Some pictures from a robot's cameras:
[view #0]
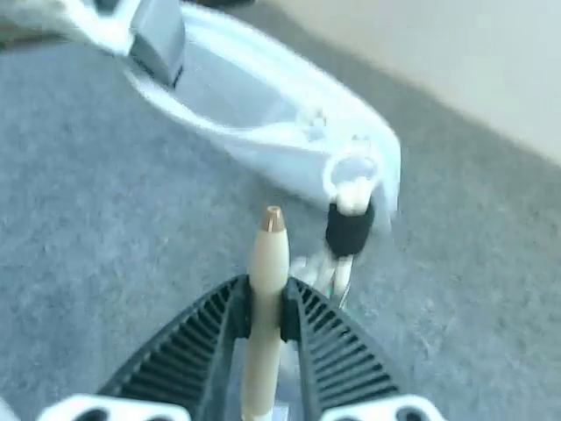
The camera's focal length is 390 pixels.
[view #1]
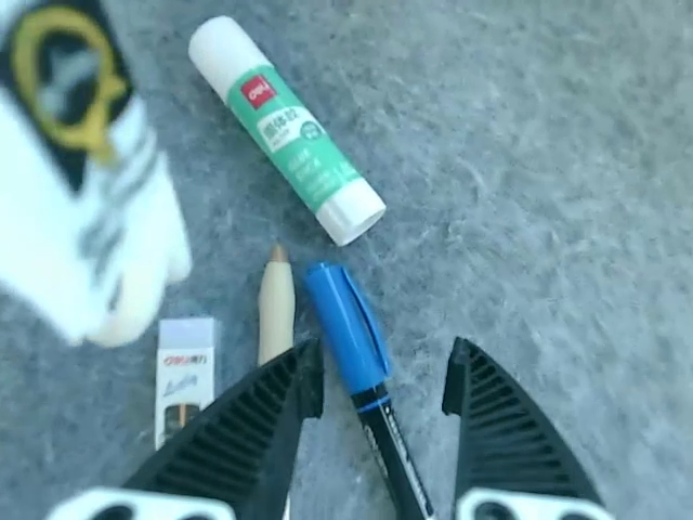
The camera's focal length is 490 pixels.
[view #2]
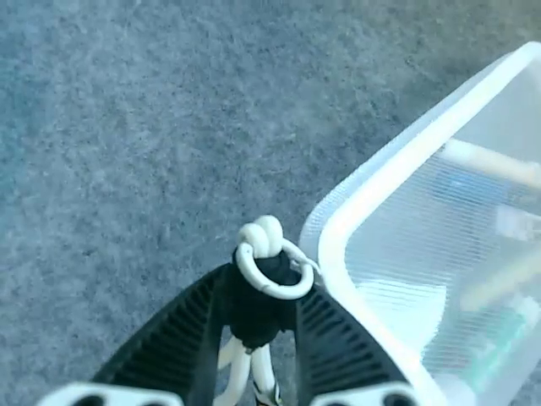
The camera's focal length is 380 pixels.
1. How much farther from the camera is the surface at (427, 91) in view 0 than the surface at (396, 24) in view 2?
8.7 inches
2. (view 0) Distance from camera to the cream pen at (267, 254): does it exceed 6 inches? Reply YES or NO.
NO
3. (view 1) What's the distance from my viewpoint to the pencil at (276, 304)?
approx. 6.1 inches
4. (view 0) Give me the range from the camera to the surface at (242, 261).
approx. 11.9 inches
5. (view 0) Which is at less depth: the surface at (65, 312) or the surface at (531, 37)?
the surface at (65, 312)
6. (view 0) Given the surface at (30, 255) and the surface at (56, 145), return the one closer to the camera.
the surface at (30, 255)
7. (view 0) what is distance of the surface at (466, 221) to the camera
approx. 14.1 inches
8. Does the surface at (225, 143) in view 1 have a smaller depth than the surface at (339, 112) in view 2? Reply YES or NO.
YES
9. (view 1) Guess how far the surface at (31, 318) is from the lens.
approx. 5.9 inches
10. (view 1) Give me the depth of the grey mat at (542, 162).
approx. 7.1 inches
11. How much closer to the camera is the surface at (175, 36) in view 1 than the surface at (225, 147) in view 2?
1.9 inches
